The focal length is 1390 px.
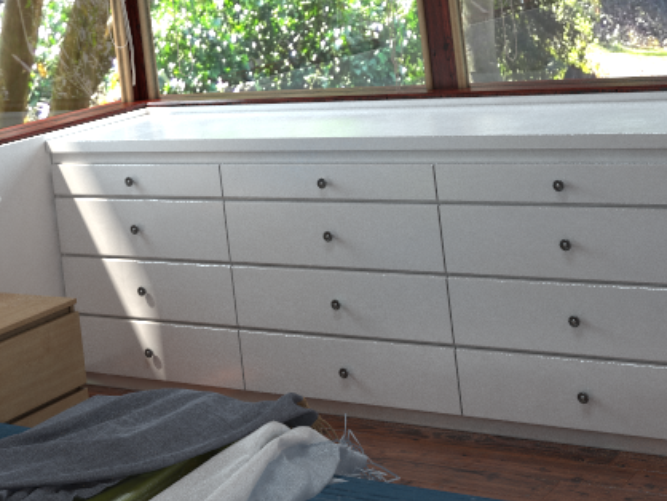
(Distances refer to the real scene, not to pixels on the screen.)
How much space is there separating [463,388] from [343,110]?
1.11m

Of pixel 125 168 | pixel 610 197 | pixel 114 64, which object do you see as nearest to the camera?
pixel 610 197

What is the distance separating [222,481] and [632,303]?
4.49ft

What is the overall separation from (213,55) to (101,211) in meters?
0.85

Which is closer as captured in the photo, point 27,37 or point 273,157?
point 273,157

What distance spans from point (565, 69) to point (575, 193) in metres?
0.81

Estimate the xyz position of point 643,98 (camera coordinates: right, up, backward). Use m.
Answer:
(0.96, 0.47, -4.38)

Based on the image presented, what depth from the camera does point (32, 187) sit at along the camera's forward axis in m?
4.91

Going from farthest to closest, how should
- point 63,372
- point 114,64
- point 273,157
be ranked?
1. point 114,64
2. point 273,157
3. point 63,372

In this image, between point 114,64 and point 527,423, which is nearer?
point 527,423

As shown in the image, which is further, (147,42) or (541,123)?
(147,42)

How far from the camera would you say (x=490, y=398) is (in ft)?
13.9

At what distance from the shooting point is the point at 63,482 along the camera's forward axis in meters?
3.04

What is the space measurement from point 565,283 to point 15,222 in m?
1.92

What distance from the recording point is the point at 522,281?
13.4 feet

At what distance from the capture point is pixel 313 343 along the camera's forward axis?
4530mm

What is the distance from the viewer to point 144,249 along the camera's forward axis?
15.8 ft

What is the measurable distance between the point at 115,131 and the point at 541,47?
5.03 feet

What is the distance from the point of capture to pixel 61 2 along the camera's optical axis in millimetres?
5174

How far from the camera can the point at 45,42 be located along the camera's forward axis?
511 cm

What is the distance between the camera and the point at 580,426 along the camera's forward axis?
4.12 metres

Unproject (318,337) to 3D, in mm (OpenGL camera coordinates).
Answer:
(-51, -260, -4519)

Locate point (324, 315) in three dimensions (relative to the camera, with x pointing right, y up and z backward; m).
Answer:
(-0.03, -0.19, -4.48)
